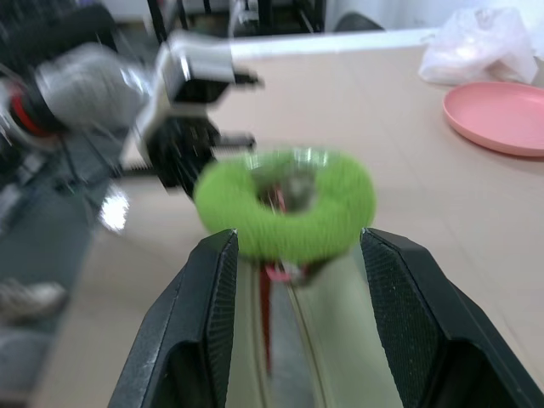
Along the viewing direction, how far away is the spot at (185, 145), in centimeters? A rough figure will do. Digits only.
Answer: 24
The spot at (400, 133) is less than 30 cm from camera, true? Return a boolean.
Answer: False
Would you say the spot at (263, 236) sits under 20 cm away from the camera? Return a boolean.
Answer: True
What depth would a depth sensor at the camera report for the spot at (376, 306), in centimeters? A rough figure will do. Digits only.
Answer: 9
So how far away from us is the spot at (350, 67) in this picture, in centimeters? A rough figure will do. Digits only.
Answer: 65
camera to the spot at (263, 227) distance pls
[centimeters] A rough figure will do. Digits only.
Answer: 14
How far into the scene is the spot at (108, 101), counting from the camera, in centimeters? A rough figure will do. Digits only.
Answer: 29
